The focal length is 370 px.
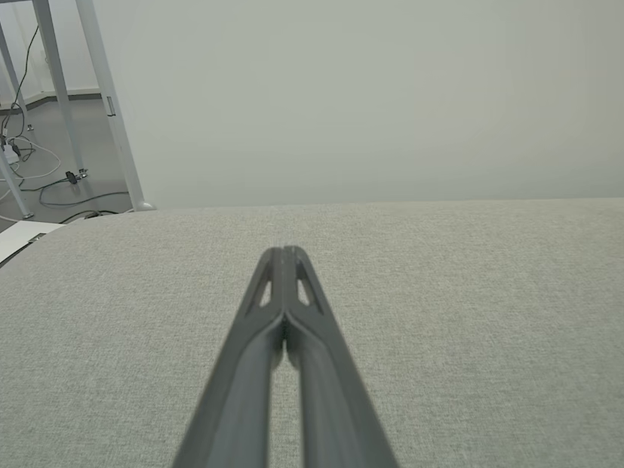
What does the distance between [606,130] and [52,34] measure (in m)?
1.558

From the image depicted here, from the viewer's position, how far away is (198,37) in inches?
22.15

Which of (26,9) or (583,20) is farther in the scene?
(26,9)

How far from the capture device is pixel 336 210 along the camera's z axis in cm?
45.7

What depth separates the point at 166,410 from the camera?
22.7cm

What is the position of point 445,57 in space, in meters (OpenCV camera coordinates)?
(0.202, -0.270, 0.584)

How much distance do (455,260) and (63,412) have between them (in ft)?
1.111

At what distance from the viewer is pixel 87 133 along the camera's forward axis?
2.000 meters

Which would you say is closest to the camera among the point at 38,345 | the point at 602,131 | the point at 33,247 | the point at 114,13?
the point at 38,345

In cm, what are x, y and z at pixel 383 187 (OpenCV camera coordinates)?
(13.1, -8.7, 70.7)

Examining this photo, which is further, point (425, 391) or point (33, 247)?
point (33, 247)

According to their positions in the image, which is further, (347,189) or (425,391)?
(347,189)

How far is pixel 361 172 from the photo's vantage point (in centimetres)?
69.0

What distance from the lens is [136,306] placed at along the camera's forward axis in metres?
0.304

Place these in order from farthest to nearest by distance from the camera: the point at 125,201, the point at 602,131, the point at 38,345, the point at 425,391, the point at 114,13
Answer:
the point at 125,201, the point at 602,131, the point at 114,13, the point at 38,345, the point at 425,391

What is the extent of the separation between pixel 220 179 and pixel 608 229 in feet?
1.898

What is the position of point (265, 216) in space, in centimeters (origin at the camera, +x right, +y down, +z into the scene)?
(-5.8, -2.2, 44.8)

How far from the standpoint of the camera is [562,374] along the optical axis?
254mm

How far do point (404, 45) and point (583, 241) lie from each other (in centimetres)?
36.9

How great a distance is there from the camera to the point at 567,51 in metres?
0.580

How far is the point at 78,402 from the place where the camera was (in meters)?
0.229

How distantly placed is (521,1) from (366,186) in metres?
0.350

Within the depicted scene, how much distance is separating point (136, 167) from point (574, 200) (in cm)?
71.2
